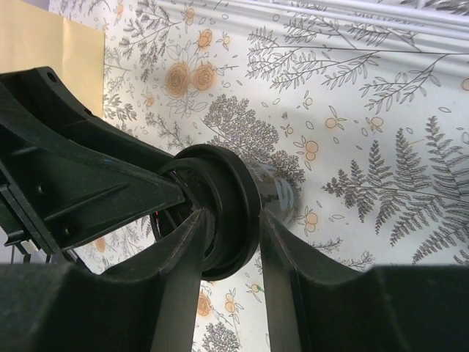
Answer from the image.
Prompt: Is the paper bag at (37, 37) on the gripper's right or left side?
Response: left

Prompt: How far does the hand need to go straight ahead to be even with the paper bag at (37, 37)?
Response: approximately 27.2 cm

